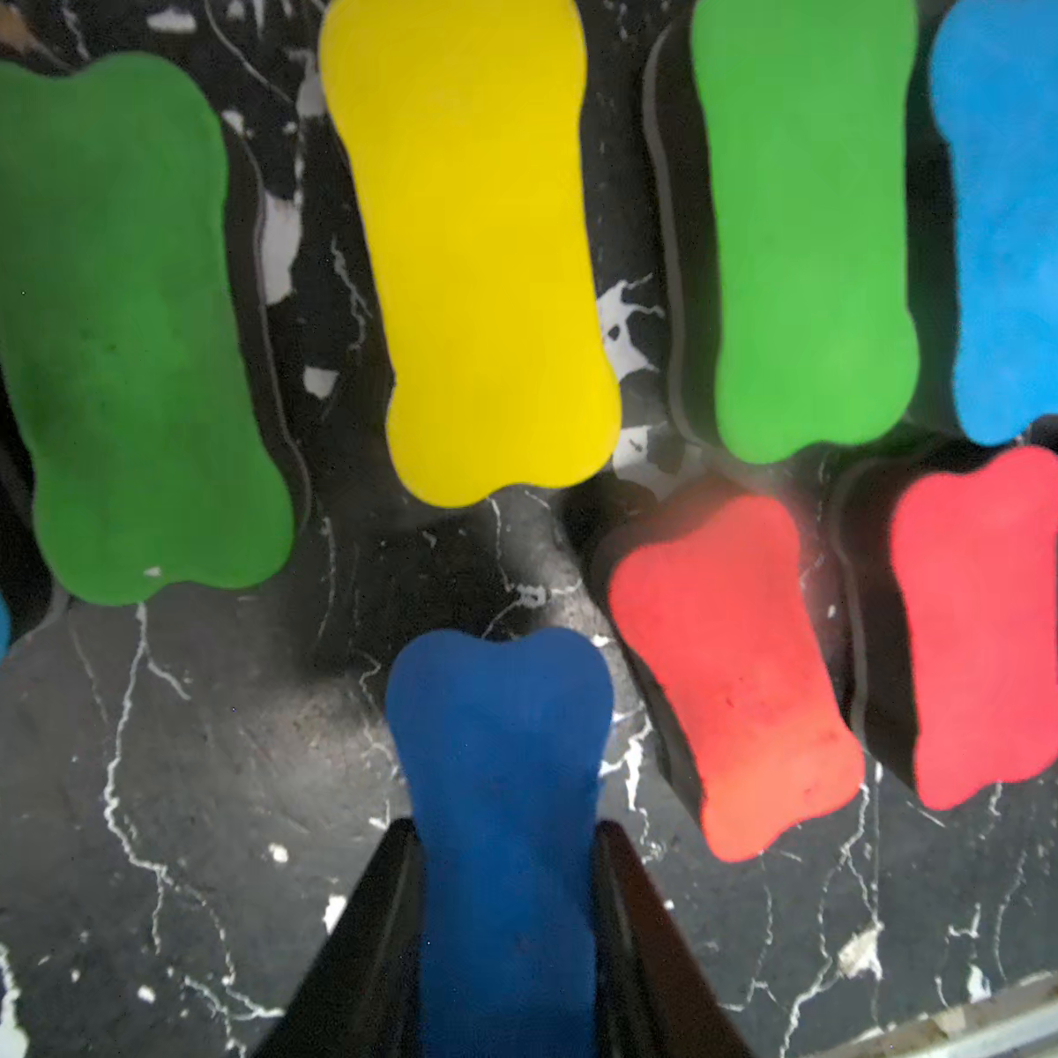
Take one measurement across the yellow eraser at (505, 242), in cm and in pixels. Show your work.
Actual size ≈ 3.3 cm
Edges: (370, 256), (585, 234)
Apparent size = √((585 - 370)² + (256 - 234)²) = 216 px
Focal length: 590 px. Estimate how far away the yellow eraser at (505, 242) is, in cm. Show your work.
Distance = focal length × actual size / apparent size = 590 × 3.3 / 216 = 9.0 cm
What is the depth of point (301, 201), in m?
0.100
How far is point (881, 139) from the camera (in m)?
0.094
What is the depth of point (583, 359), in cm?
9.6
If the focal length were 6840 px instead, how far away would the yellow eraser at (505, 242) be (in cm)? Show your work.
Distance = focal length × actual size / apparent size = 6840 × 3.3 / 216 = 104.5 cm
